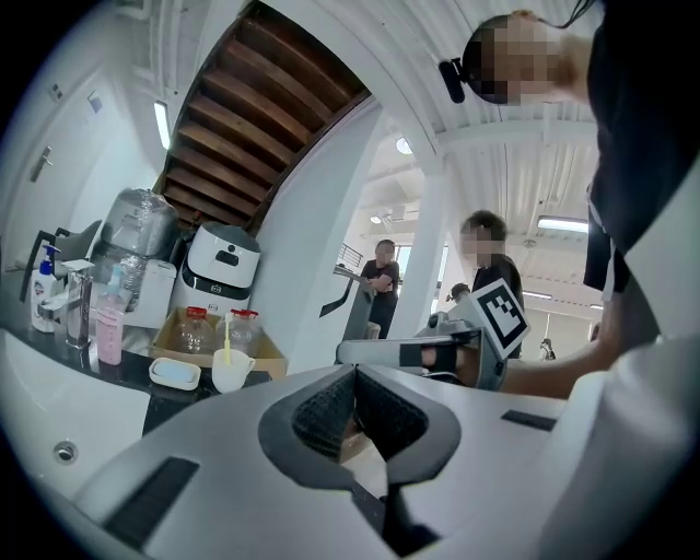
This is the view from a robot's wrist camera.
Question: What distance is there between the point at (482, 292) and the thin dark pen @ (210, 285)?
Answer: not in view

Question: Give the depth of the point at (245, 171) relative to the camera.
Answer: ~137.6 cm

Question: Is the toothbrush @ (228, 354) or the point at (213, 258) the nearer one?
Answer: the toothbrush @ (228, 354)

